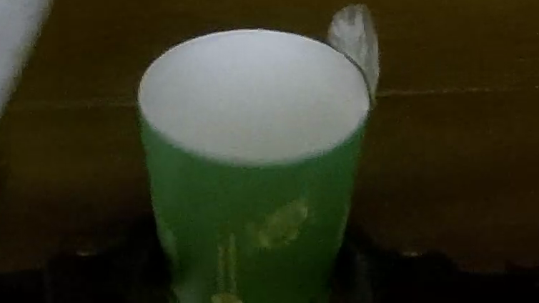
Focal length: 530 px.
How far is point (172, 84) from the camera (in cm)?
9.8
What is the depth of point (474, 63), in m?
0.17
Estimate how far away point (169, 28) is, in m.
0.16
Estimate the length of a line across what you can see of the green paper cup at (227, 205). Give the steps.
True span ≈ 3.9 cm
Edges: (155, 217), (354, 186)
Apparent span = √((354 − 155)² + (217 − 186)²) = 201 px
